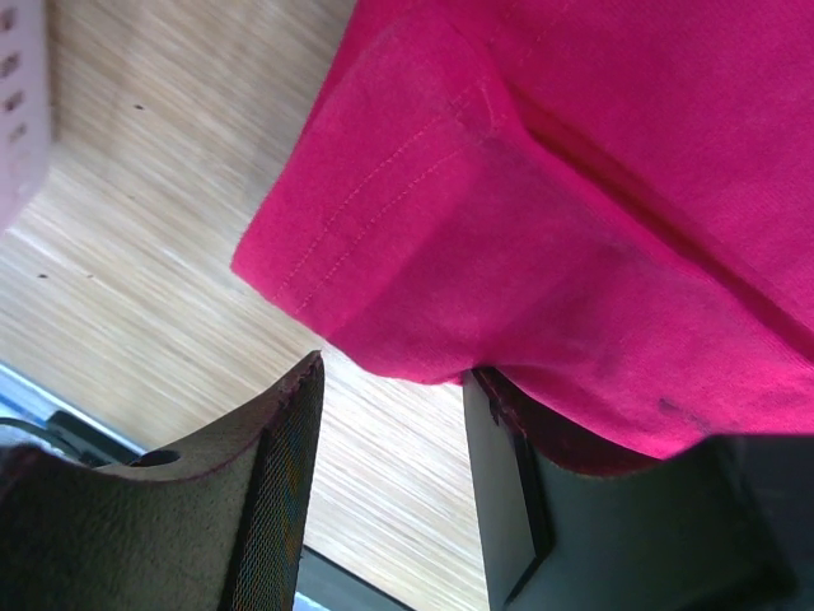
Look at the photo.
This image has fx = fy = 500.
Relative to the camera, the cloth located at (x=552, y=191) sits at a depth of four inches.
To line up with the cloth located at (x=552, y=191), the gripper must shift right.
